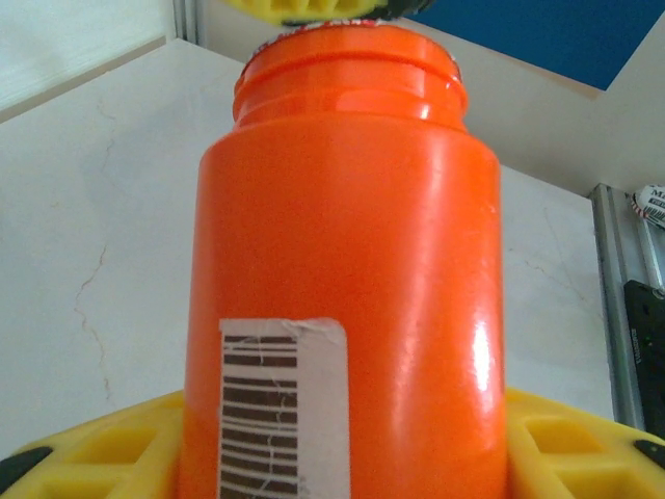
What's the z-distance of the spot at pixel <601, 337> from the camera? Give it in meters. Its depth is about 0.423 m.
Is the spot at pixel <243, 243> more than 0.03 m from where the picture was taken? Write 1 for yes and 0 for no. 1
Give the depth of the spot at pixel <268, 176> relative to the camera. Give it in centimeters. 5.7 cm.
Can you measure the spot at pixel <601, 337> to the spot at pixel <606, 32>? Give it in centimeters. Close to 38.6 cm.
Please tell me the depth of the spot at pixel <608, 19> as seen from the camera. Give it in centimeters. 50.6 cm or so.
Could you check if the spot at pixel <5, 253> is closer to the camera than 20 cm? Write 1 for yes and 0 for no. 0
